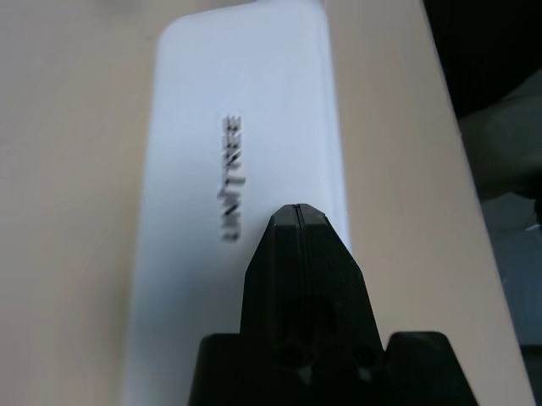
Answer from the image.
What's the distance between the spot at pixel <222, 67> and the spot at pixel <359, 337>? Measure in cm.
14 cm
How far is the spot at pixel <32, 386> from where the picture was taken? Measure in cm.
14 cm
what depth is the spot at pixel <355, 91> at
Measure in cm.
19 cm
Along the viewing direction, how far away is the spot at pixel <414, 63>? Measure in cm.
20 cm
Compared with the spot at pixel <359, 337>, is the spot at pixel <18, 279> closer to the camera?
No
